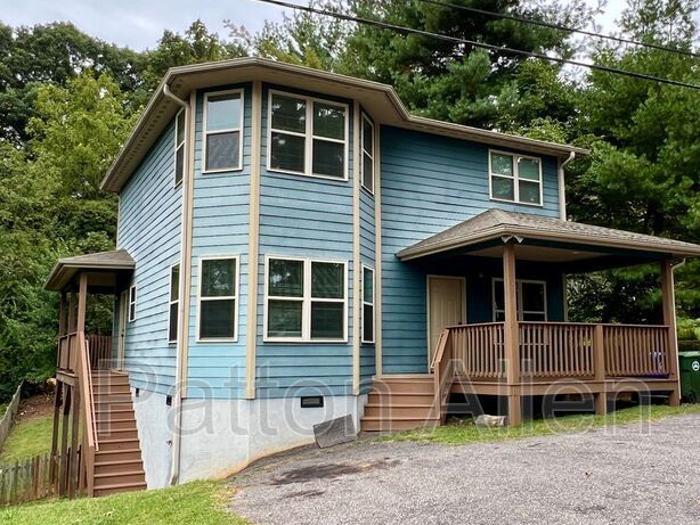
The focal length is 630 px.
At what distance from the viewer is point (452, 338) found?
1127cm

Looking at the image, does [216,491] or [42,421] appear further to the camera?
[42,421]

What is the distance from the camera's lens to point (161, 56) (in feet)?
109

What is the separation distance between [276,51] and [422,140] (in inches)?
648

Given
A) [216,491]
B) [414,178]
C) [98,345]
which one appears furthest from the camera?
[98,345]

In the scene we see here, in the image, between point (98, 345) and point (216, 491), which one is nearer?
point (216, 491)

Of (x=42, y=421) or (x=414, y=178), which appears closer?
(x=414, y=178)

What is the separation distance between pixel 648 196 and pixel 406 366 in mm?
8736

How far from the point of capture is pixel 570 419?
1032 cm

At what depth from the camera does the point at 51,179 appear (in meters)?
25.1

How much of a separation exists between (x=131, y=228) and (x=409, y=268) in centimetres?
758

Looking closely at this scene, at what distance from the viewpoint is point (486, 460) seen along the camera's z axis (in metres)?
7.32

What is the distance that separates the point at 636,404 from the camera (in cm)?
1207

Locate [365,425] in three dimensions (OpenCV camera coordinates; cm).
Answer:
(26, 275, 1067)

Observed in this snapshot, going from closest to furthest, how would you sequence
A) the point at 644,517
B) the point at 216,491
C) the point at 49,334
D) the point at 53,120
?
1. the point at 644,517
2. the point at 216,491
3. the point at 49,334
4. the point at 53,120

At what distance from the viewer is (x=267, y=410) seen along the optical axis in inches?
386

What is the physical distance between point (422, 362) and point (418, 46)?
43.2ft

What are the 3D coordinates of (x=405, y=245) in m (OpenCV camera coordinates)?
(1.11, -0.34, 12.58)

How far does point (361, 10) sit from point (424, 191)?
13.4 metres

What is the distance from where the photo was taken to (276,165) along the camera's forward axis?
1057 centimetres

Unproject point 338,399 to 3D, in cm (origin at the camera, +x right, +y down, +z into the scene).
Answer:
(-19, 225, 1041)

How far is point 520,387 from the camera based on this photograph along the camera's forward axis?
32.5ft

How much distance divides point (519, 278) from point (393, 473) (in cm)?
773
